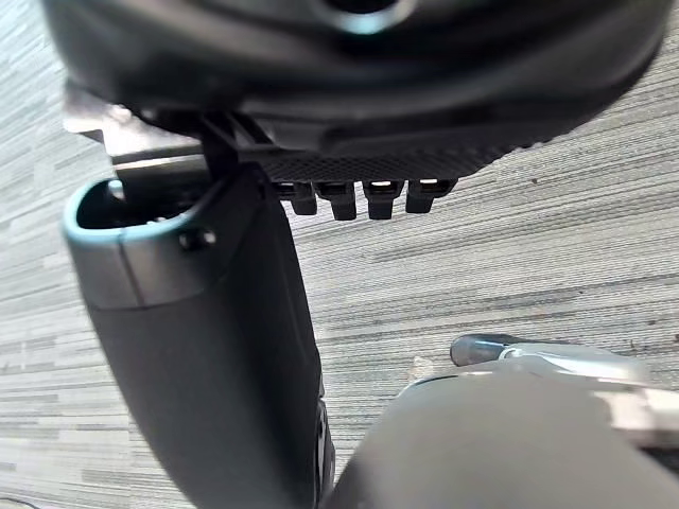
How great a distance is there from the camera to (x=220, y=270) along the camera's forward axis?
50 mm

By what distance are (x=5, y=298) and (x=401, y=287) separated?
4.389 feet

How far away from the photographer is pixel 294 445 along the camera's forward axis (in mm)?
70

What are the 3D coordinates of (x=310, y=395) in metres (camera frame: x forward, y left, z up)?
(0.076, 0.009, -0.032)

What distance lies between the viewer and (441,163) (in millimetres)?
76

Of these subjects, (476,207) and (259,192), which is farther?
(476,207)

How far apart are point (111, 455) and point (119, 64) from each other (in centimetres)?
107.7

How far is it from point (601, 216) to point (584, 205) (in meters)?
0.030

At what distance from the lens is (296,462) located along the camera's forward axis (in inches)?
2.77

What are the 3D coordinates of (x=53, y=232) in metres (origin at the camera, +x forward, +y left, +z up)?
(0.992, 0.925, 0.084)

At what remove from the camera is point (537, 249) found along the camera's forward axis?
1.722 ft

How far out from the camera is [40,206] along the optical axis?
1039 millimetres

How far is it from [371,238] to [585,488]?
0.554 m

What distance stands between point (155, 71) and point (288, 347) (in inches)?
2.05

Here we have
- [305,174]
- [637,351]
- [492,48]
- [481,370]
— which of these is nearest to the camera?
[492,48]

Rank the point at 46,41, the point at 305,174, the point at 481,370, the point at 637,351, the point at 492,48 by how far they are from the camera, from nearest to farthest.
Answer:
the point at 492,48, the point at 305,174, the point at 481,370, the point at 637,351, the point at 46,41

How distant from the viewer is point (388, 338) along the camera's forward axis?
23.27 inches

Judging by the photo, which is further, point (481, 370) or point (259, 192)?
point (481, 370)

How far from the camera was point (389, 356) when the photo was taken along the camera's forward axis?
587 mm

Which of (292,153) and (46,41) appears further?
(46,41)

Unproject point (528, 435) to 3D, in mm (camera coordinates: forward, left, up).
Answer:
(90, -52, -50)

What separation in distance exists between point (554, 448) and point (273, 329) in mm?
85

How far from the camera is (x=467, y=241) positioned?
562 mm
